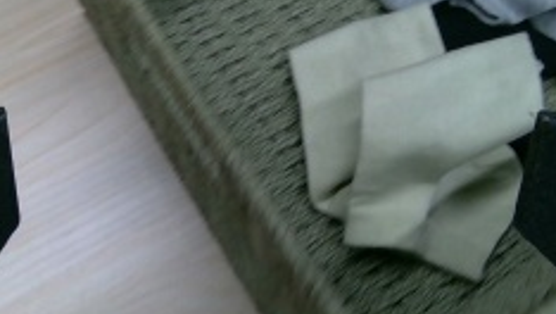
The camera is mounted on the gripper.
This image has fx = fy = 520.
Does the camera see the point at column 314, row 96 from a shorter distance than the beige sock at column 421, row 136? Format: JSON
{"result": false}
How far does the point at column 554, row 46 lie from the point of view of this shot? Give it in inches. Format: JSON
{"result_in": 11.7}
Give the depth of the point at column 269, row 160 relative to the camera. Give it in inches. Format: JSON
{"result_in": 10.7}
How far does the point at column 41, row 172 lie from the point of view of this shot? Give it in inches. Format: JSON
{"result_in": 10.4}
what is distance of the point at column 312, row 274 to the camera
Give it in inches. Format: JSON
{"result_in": 5.4}
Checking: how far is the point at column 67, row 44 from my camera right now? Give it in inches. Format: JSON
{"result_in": 11.6}
